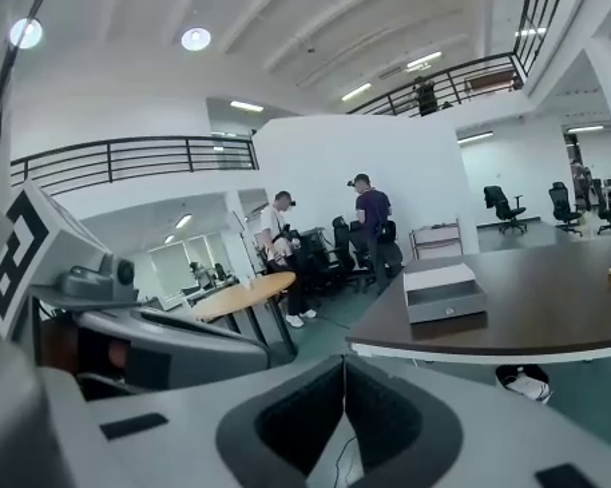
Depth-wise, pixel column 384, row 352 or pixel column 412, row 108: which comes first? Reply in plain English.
When pixel column 384, row 352 and pixel column 412, row 108 are compared by distance to the camera, the closer is pixel column 384, row 352.
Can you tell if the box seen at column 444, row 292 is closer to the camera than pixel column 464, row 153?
yep
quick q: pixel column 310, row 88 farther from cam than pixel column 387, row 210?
yep
